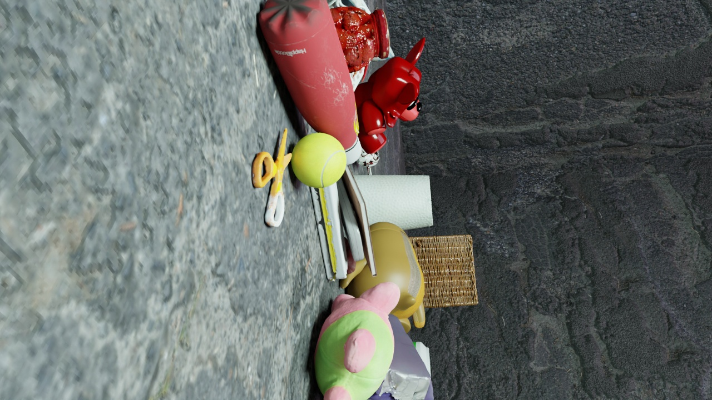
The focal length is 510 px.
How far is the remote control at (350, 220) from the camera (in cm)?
80.5
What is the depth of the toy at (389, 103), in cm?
96.0
